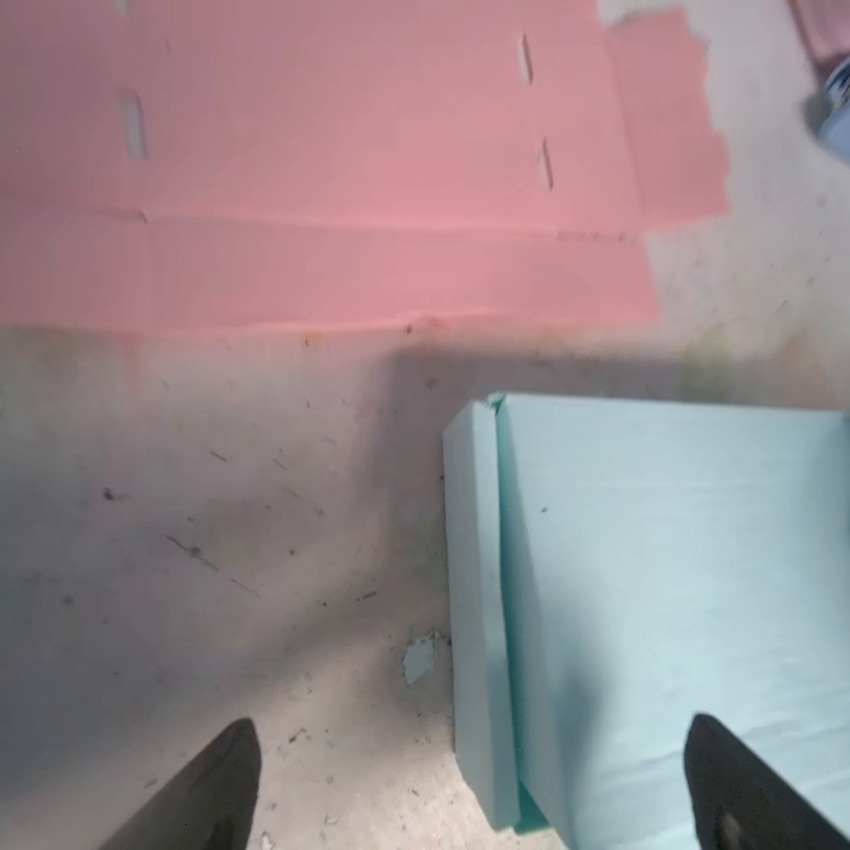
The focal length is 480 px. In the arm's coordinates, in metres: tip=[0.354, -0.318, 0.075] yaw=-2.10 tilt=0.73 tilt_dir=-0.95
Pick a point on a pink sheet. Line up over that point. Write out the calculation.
Pink sheet: pixel (347, 128)
Spot straight below the gripper: (394, 673)
Error right in the image ≈ -0.024 m
Error up in the image ≈ 0.176 m
Image right, in the arm's axes = (cos(yaw), sin(yaw)) = (cos(-2.10), sin(-2.10)) = (-0.505, -0.863)
Image up, in the arm's axes = (-sin(yaw), cos(yaw)) = (0.863, -0.505)
Move = error right × image right + error up × image up = -0.024 × (-0.505, -0.863) + 0.176 × (0.863, -0.505) = (0.164, -0.068) m
New position = tip + move = (0.354, -0.318) + (0.164, -0.068) = (0.518, -0.386) m
Length of the move = √(0.164² + (-0.068)²) = 0.178 m
Lined up already (within 0.02 m)? 0.178 ≥ 0.02, so no
